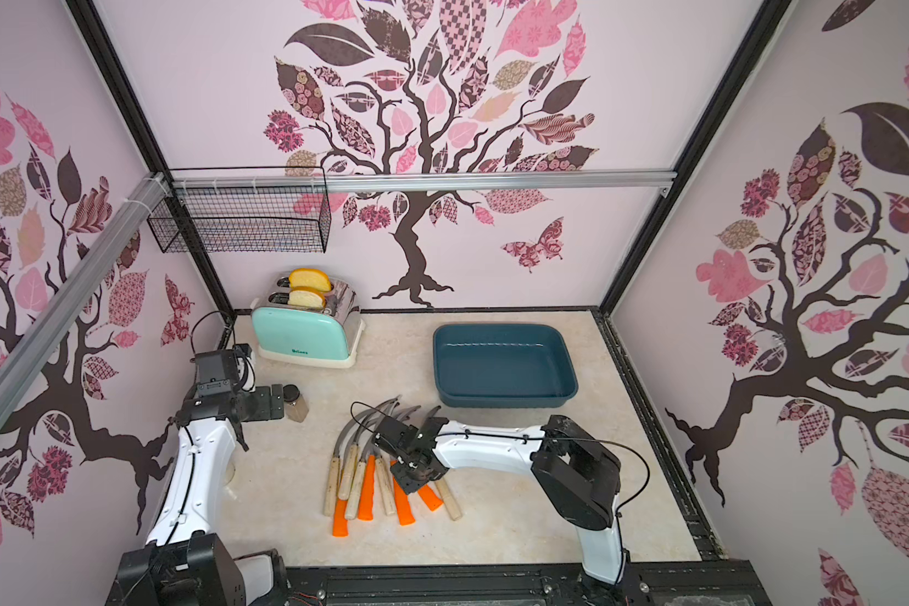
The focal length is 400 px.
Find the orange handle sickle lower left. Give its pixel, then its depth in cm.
(340, 519), 83.5 cm
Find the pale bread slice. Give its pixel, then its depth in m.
(299, 297), 1.004 m
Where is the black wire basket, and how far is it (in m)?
(190, 221), 0.994 m
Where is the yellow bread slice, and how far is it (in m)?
(311, 278), 1.027 m
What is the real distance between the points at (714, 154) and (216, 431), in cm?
112.8
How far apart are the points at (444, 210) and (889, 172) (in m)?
0.75
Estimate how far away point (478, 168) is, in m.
0.95
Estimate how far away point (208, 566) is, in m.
0.40
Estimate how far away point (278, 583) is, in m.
0.68
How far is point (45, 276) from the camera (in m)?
0.63
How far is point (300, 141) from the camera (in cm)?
88.9
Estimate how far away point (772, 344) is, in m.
0.73
